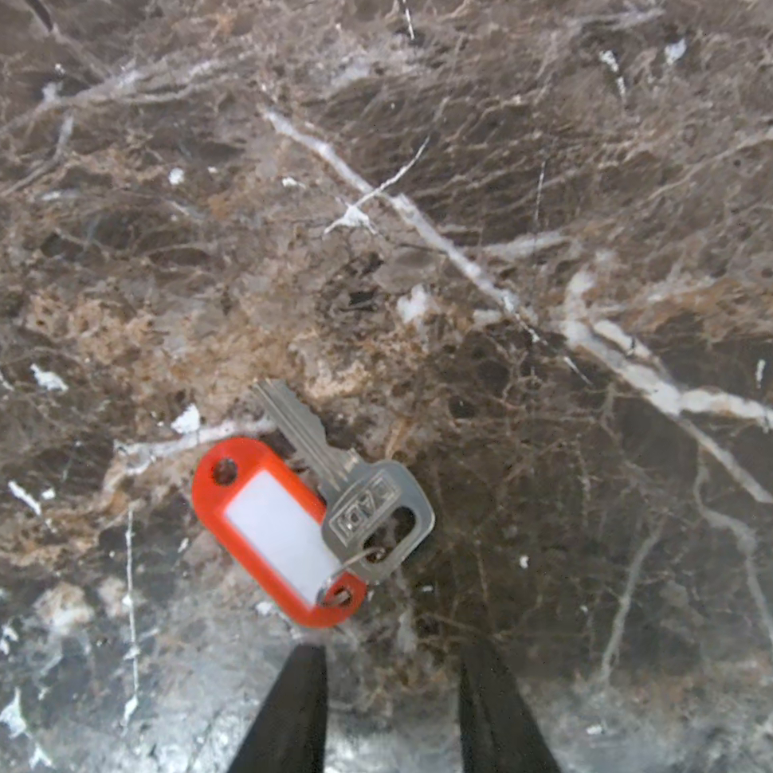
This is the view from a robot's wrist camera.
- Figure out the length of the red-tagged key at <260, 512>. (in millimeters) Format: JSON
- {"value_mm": 50}
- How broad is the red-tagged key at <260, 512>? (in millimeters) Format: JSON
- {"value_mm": 23}
